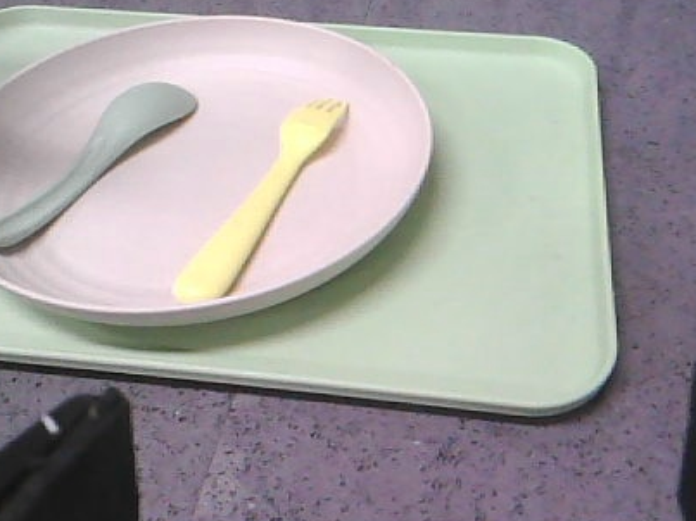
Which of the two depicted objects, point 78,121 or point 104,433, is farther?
point 78,121

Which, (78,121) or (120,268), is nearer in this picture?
(120,268)

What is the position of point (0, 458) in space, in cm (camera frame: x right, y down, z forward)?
(-3.8, 2.1, 9.7)

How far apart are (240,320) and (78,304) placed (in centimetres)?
6.4

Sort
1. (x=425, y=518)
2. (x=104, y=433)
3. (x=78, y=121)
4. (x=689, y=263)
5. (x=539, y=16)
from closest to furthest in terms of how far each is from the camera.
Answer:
(x=104, y=433) < (x=425, y=518) < (x=689, y=263) < (x=78, y=121) < (x=539, y=16)

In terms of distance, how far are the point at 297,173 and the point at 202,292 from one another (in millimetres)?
93

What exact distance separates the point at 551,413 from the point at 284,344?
4.27 inches

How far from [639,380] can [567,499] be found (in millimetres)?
62

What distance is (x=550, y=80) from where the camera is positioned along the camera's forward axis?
47.9cm

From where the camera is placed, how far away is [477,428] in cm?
31.7

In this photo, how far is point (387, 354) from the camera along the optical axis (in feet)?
1.116

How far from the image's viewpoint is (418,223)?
39.6 centimetres

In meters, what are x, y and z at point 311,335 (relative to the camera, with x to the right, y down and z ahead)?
(-0.015, 0.030, 0.349)

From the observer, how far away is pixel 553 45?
48.8cm

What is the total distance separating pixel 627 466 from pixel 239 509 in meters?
0.136

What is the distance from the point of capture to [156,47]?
0.475 metres

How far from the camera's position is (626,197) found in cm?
40.6

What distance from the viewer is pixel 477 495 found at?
29.7 cm

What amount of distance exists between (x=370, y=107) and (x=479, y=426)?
0.644 feet

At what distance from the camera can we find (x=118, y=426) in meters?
0.113

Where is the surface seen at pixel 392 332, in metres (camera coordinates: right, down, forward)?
(0.018, 0.029, 0.349)

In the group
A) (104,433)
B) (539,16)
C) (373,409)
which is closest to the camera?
(104,433)

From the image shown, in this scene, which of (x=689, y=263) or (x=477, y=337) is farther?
(x=689, y=263)
